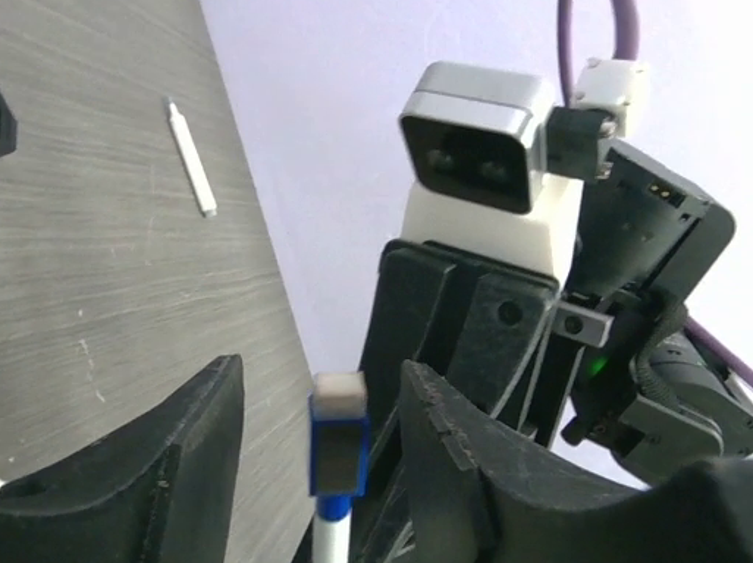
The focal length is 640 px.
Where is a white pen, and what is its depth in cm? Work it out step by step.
Position in the image: (203, 191)
Edges: (168, 96), (212, 216)
Size in pixels = √((212 − 168)² + (216 − 96)²) = 128 px
True size ≈ 11.4 cm
Distance = focal length × true size ÷ size in pixels = 640 × 11.4 ÷ 128 = 57.0 cm
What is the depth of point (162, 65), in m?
0.582
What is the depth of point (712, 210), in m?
0.249
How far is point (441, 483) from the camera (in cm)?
8.7
